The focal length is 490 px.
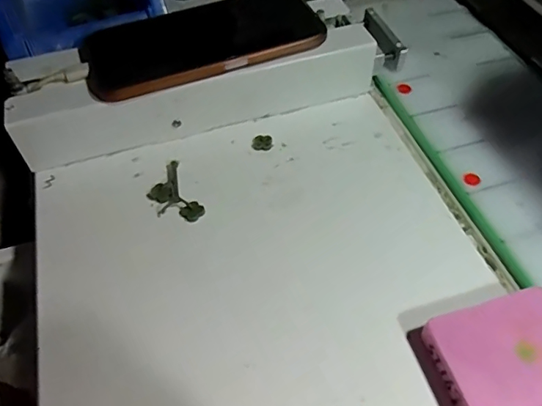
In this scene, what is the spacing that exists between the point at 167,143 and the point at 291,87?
9.8 centimetres

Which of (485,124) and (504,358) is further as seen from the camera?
(485,124)

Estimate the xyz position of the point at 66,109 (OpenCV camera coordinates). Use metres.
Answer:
(-0.132, -0.060, 0.315)

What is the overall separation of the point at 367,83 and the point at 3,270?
0.985ft

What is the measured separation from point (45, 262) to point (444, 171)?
260mm

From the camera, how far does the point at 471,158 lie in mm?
326

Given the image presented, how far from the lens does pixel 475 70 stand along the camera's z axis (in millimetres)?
383

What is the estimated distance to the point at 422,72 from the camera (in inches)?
14.99

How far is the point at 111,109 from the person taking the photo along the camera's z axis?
318 mm

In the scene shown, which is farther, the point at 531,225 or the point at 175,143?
the point at 175,143

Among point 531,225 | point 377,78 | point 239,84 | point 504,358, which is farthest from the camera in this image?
point 377,78

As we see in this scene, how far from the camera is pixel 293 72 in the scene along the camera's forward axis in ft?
1.133

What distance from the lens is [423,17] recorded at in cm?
43.7

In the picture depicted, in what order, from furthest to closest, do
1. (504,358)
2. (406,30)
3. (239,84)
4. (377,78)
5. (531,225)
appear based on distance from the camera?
(406,30)
(377,78)
(239,84)
(531,225)
(504,358)

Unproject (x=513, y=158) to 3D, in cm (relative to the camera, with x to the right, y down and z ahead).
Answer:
(16.3, -3.0, 32.8)

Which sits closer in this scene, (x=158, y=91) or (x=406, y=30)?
(x=158, y=91)

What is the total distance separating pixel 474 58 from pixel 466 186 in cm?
13.6

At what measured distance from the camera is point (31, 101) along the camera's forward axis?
12.60 inches

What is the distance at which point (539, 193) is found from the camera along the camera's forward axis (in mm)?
307

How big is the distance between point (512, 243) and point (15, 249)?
0.332 metres

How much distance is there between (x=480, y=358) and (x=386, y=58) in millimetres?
232

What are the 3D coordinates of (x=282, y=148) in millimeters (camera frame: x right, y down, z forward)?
(8, -39, 349)

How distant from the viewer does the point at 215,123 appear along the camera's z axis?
35.6 centimetres
